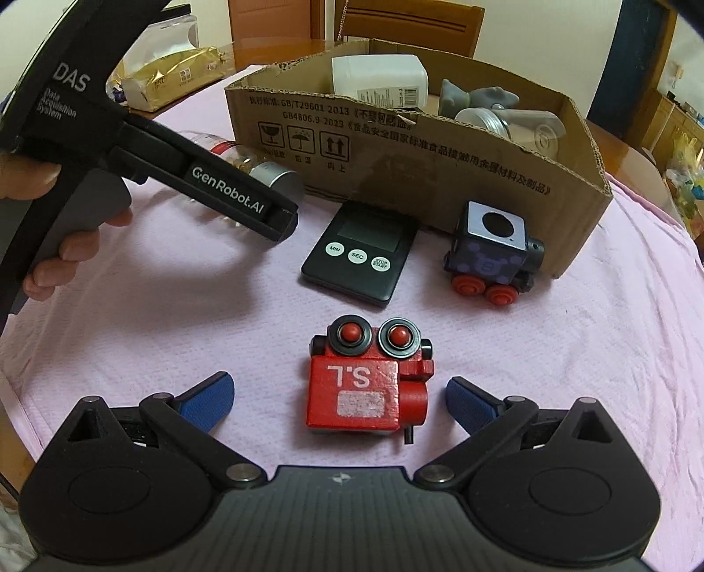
From the image, the width of the red toy train at x=370, y=374 is estimated at 5 cm.
The black timer has a width of 5 cm.
The segment joining the red toy train at x=370, y=374 and the box at x=414, y=163 has a length of 12 cm.
